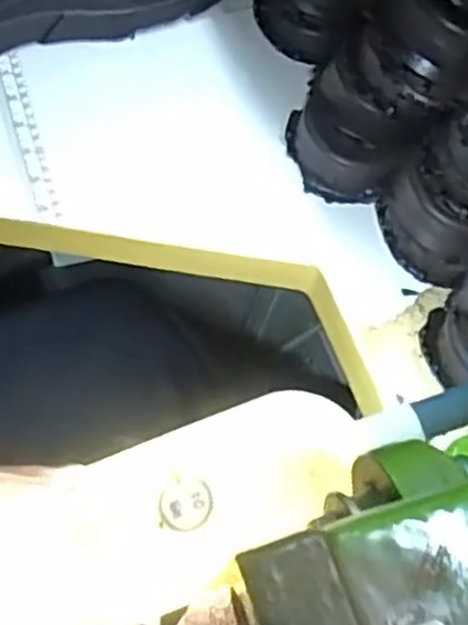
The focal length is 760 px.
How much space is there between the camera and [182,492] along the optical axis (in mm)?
170

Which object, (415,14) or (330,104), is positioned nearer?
(415,14)

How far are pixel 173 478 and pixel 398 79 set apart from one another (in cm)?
38.4

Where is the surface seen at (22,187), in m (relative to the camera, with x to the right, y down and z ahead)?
(-0.149, -0.088, 0.522)

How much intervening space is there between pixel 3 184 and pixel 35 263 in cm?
46.3

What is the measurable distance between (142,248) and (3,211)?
9.9 centimetres

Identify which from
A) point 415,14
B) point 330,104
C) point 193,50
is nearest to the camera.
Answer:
point 415,14

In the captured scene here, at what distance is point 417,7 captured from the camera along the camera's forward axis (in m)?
0.45

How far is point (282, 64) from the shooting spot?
604mm

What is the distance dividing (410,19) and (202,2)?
8.23 inches

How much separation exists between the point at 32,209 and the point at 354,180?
0.736 ft

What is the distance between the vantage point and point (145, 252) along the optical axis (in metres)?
0.53

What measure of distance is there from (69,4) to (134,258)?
8.36 inches

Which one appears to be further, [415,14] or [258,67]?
[258,67]

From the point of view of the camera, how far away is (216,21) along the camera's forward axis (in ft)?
2.00

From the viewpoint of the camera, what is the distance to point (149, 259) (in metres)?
0.53

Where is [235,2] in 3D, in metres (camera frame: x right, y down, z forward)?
(0.001, -0.256, 0.618)

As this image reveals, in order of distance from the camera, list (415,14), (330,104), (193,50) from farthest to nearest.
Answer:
1. (193,50)
2. (330,104)
3. (415,14)

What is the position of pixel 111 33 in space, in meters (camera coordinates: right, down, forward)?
(-0.096, -0.219, 0.579)

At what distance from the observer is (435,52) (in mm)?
448

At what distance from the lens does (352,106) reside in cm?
54.1

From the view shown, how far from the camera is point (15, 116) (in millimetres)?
548
